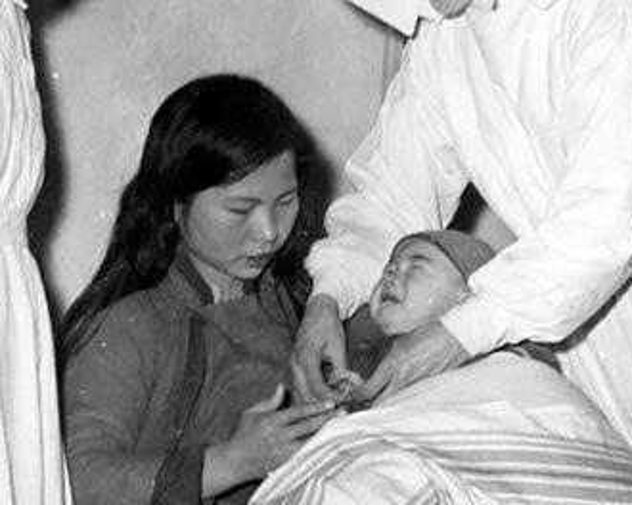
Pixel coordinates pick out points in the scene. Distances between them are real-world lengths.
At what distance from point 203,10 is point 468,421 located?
1.15 m

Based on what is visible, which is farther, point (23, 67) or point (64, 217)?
point (64, 217)

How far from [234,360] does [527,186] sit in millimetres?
551

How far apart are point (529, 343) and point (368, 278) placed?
301 mm

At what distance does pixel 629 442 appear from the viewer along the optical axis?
7.60 feet

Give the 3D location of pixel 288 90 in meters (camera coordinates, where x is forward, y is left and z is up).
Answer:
(3.04, 0.05, 0.29)

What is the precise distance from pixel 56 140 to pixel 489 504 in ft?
3.81

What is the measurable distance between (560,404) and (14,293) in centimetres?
71

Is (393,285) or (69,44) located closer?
(393,285)

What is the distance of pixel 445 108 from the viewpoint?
2.49 metres

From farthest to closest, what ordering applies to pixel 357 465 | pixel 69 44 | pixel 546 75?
pixel 69 44 > pixel 546 75 > pixel 357 465

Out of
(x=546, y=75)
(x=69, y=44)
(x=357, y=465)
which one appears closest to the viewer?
(x=357, y=465)

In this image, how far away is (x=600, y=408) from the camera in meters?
2.32

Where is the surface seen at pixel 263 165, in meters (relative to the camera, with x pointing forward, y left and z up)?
(2.57, 0.08, 0.13)

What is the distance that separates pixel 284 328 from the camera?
2654mm

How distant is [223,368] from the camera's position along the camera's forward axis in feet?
8.42

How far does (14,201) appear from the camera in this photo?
215 cm

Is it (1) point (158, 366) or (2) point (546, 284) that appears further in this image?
(1) point (158, 366)

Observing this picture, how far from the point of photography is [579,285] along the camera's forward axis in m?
2.04

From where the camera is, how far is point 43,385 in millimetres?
2195

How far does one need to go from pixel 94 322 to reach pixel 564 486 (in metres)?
0.82

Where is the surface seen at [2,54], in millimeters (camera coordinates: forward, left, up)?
(2150, 404, 256)

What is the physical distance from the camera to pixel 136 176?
8.78 feet
